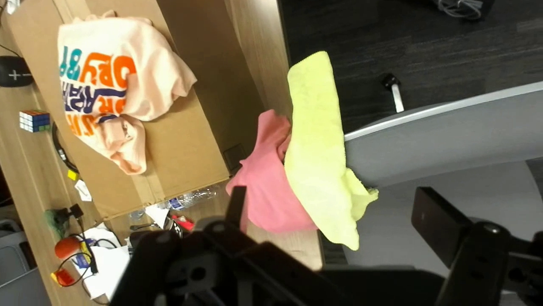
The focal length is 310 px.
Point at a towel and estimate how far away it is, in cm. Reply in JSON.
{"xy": [334, 196], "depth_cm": 37.7}
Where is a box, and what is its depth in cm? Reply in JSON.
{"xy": [200, 137], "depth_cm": 54.3}
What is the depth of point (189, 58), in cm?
53.9
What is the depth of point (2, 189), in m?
2.168
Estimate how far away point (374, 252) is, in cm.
92.9
